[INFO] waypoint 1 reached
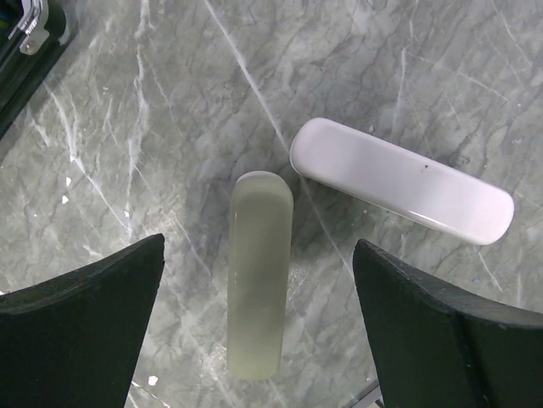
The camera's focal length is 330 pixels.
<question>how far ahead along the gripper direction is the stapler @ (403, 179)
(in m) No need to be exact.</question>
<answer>0.02</answer>
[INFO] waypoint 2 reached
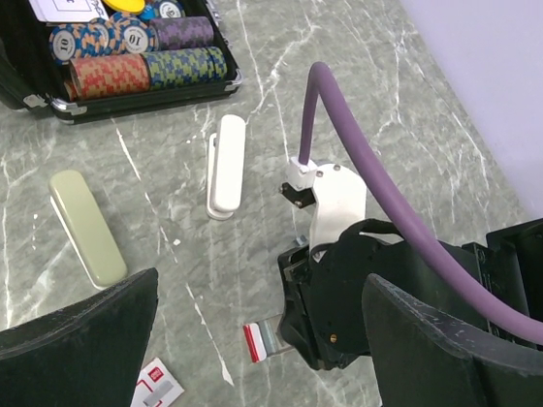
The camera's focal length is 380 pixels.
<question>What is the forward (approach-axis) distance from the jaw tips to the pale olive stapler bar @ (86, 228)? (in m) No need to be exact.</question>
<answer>0.12</answer>
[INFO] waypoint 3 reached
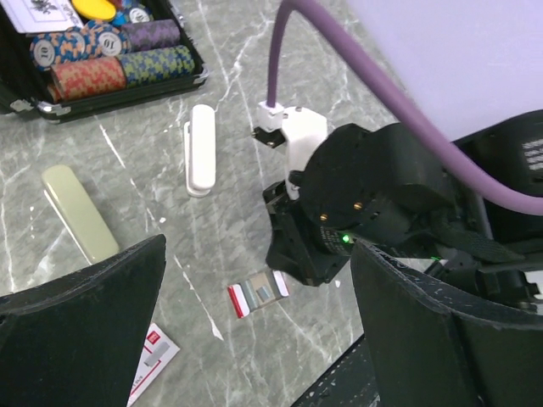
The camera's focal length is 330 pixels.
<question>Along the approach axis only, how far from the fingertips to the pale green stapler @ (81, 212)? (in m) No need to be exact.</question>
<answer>0.11</answer>
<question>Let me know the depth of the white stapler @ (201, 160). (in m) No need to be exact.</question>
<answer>0.39</answer>
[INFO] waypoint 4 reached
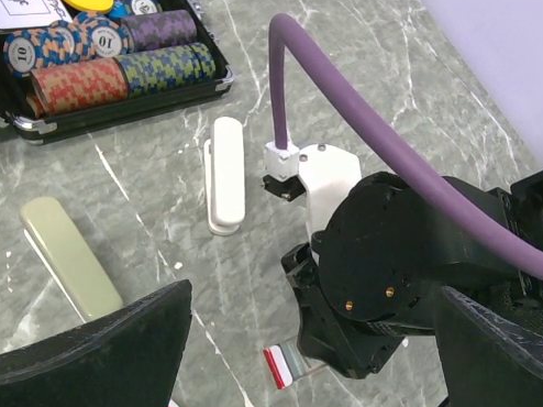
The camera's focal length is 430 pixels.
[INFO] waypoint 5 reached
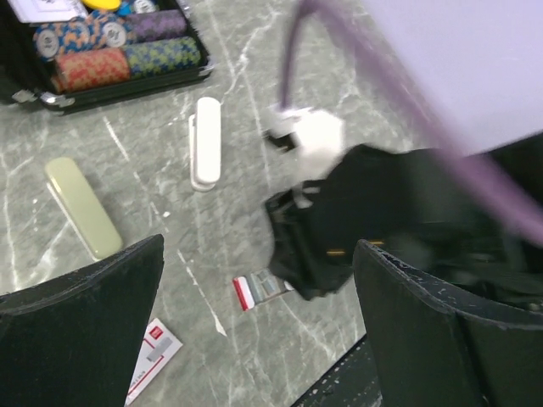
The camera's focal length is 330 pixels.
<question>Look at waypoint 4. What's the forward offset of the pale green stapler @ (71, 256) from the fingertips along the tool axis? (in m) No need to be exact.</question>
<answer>0.11</answer>
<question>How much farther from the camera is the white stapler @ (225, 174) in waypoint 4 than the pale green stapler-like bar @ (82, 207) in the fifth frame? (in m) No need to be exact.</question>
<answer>0.09</answer>
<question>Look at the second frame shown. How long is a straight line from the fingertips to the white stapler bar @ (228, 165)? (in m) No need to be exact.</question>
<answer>0.26</answer>
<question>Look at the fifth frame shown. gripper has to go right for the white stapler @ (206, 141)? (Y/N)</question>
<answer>N</answer>
